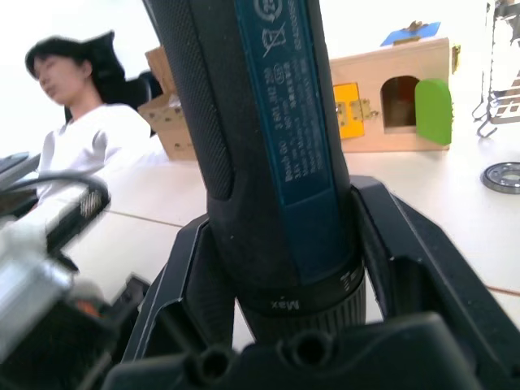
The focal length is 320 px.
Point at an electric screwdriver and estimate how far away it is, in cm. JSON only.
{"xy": [248, 60], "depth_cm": 5.9}
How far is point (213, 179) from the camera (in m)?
0.071
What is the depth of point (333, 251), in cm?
7.5
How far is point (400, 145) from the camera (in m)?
0.414
